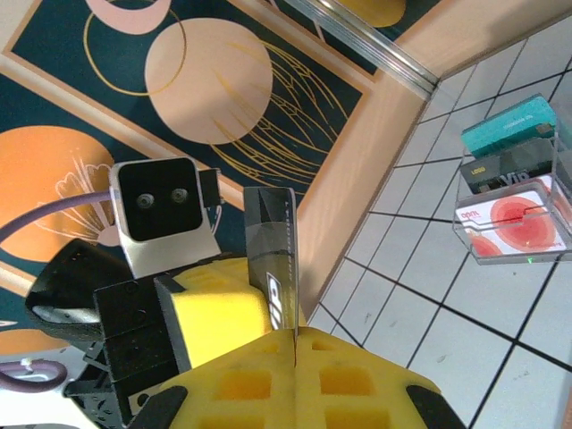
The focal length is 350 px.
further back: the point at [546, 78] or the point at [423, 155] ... the point at [423, 155]
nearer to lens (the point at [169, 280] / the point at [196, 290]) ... the point at [196, 290]
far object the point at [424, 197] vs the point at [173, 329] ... the point at [424, 197]
